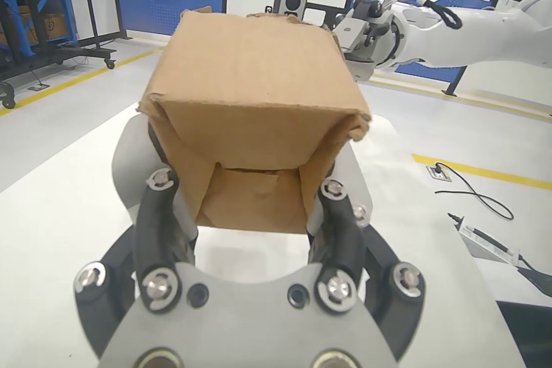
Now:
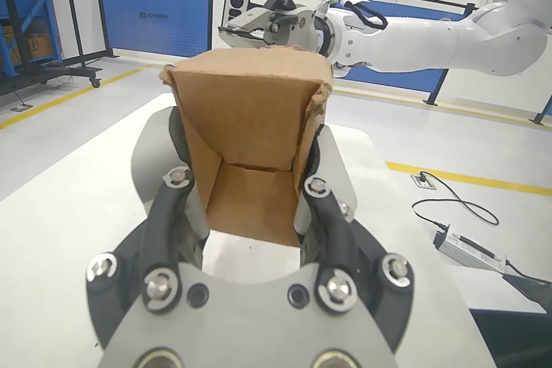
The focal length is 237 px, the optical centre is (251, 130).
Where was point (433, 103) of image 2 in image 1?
[452, 94]
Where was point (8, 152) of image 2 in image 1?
[27, 131]
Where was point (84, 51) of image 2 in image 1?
[99, 32]
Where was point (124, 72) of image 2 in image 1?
[138, 53]
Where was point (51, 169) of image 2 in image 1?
[76, 145]
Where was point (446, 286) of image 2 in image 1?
[472, 274]
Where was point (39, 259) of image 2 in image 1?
[67, 231]
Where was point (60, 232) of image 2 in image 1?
[88, 206]
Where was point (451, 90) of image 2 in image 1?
[472, 81]
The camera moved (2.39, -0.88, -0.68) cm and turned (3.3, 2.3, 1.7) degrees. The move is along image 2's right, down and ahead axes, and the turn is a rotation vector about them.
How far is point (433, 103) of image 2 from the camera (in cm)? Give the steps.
Same point in image 1: (452, 94)
Lens distortion: too large to triangulate
Estimated depth ~ 279.8 cm
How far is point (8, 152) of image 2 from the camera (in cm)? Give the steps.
Same point in image 1: (27, 131)
Lens distortion: too large to triangulate
Estimated depth ~ 128.0 cm
